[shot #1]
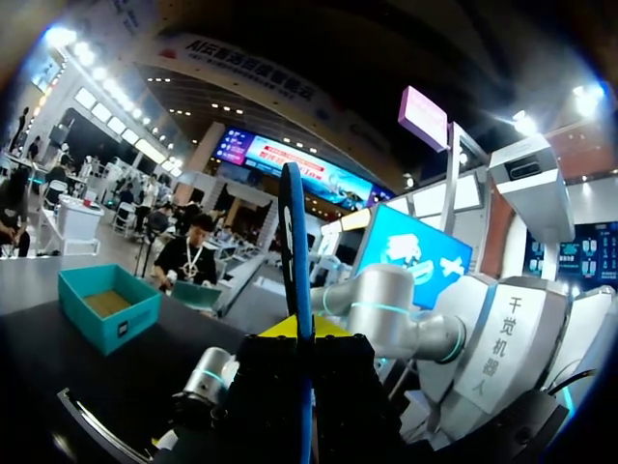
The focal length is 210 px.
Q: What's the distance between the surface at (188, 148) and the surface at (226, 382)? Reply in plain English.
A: It's about 797.8 centimetres.
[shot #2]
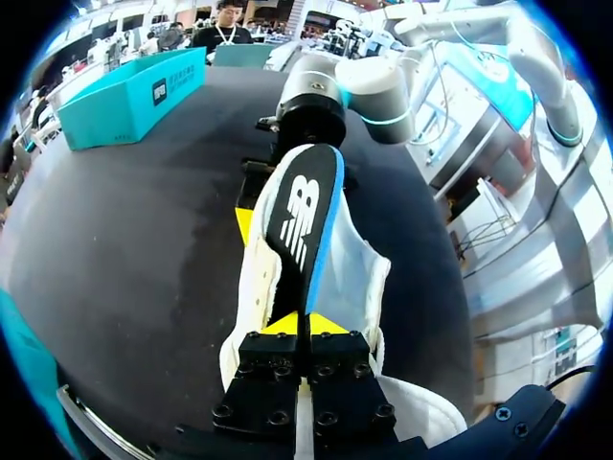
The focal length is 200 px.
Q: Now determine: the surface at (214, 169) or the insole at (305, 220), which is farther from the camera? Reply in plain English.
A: Probably the surface at (214, 169).
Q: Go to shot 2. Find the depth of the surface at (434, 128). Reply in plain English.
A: Somewhere near 225.8 centimetres.
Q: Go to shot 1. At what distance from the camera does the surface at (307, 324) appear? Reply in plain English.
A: The surface at (307, 324) sits about 9.3 centimetres away.
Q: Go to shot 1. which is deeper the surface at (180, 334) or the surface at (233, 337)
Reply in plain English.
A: The surface at (233, 337) sits farther back.
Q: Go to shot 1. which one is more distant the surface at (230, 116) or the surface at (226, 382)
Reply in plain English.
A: The surface at (230, 116) is farther.
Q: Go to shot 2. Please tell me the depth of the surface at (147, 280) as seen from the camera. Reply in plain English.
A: It's roughly 17.1 centimetres from the lens.
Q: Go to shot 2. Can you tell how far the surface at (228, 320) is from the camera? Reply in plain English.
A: Close to 17.8 centimetres.
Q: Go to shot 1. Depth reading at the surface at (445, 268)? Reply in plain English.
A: Roughly 145.2 centimetres from the viewpoint.
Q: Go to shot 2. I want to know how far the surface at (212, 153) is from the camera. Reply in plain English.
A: The camera is 29.3 centimetres from the surface at (212, 153).
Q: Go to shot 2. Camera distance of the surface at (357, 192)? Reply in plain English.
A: The surface at (357, 192) sits about 32.6 centimetres away.
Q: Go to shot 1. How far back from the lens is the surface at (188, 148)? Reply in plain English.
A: Looks like 614.2 centimetres.
